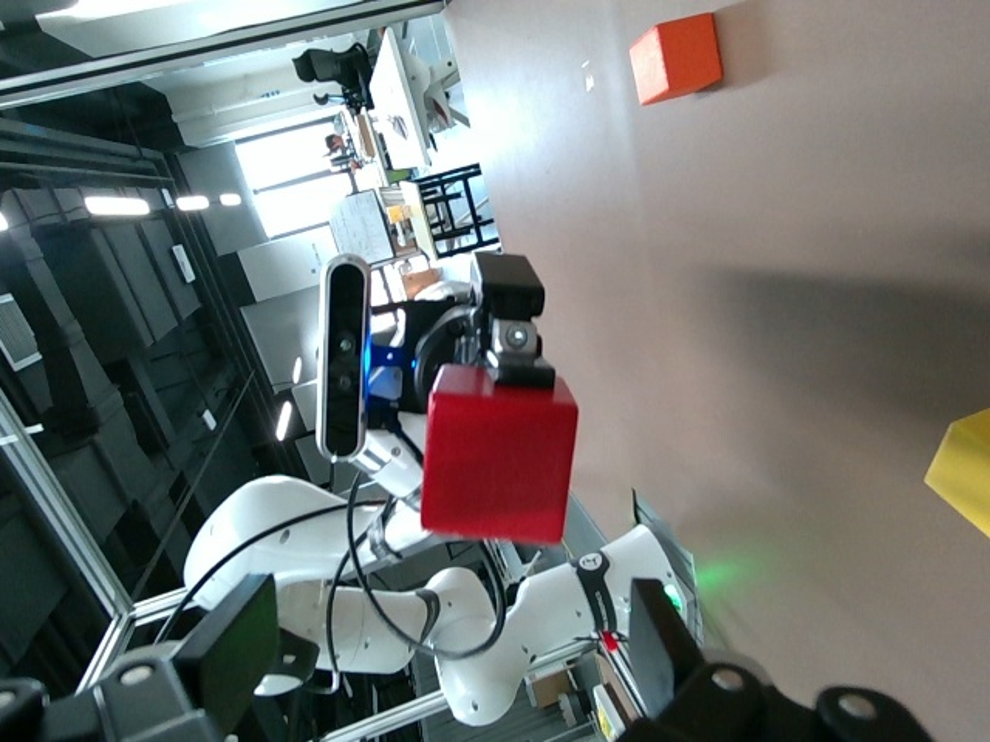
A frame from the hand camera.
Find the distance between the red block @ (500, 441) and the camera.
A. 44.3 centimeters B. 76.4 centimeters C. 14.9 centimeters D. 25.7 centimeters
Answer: D. 25.7 centimeters
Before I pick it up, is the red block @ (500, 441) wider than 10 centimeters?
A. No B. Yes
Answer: A. No
